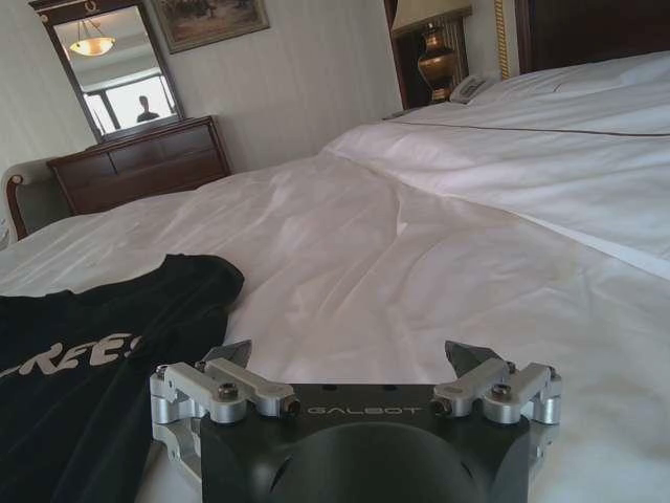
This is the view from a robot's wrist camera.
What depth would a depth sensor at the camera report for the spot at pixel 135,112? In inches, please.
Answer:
About 122.7 in.
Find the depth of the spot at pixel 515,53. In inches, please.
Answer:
About 73.7 in.
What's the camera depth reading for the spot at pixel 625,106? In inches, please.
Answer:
About 22.0 in.
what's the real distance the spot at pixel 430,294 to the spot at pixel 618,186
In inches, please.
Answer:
About 8.9 in.
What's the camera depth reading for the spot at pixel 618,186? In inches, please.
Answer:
About 16.3 in.
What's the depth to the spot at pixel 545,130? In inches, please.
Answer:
About 24.7 in.
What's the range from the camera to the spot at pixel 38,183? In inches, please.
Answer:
About 105.6 in.
